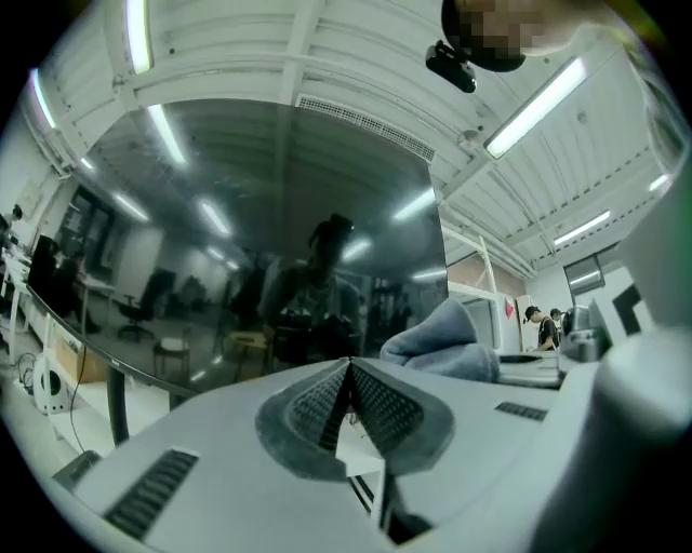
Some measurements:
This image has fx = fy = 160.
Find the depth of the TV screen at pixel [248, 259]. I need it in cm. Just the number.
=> 21.9
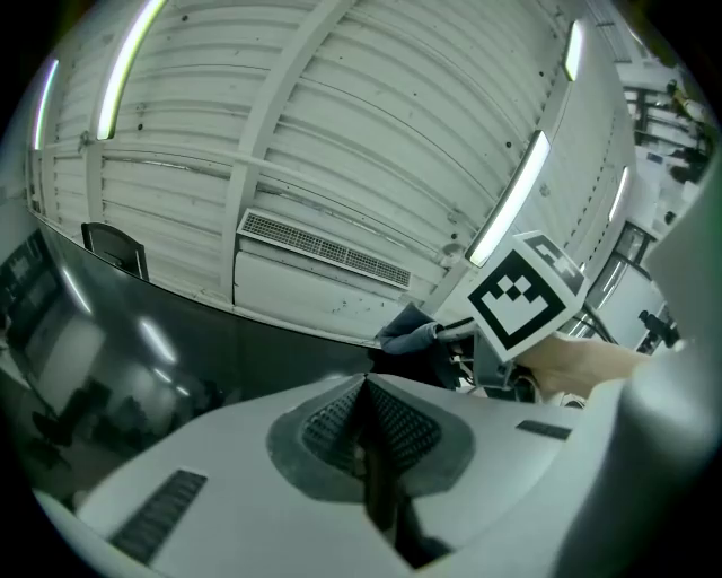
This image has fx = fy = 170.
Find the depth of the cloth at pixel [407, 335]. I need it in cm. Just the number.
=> 21.2
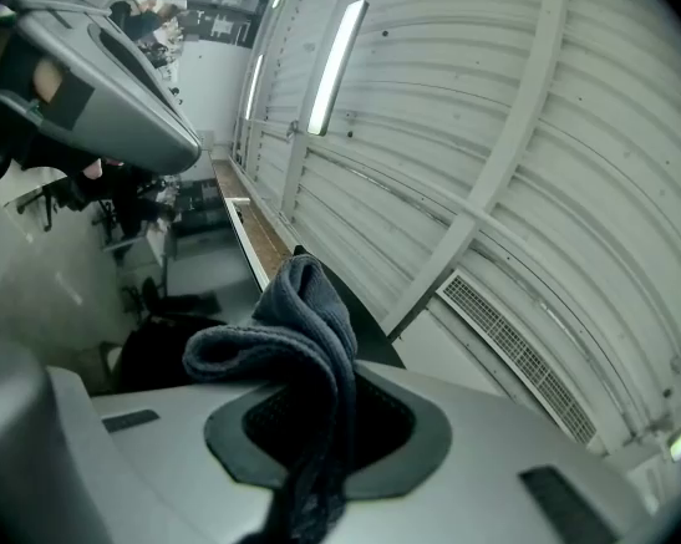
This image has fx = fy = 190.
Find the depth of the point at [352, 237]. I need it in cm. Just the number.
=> 175.1
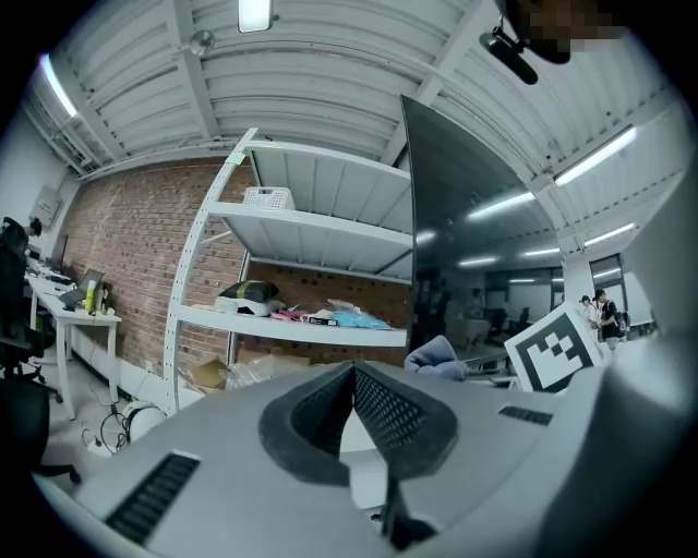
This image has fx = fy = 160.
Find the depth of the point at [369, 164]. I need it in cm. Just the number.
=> 74.7
